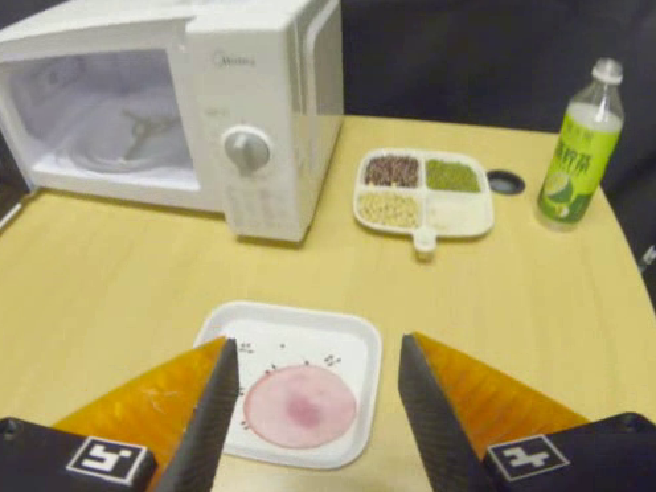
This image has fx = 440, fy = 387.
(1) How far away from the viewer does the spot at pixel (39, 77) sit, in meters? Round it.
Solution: Approximately 0.41m.
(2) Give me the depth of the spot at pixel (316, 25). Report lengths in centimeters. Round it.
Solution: Approximately 33cm.
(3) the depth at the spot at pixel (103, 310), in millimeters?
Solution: Approximately 366mm.
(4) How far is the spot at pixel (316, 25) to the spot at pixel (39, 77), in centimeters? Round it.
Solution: Approximately 38cm.
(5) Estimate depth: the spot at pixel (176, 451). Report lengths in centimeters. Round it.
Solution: Approximately 9cm.
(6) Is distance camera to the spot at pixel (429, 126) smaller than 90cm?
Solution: Yes.
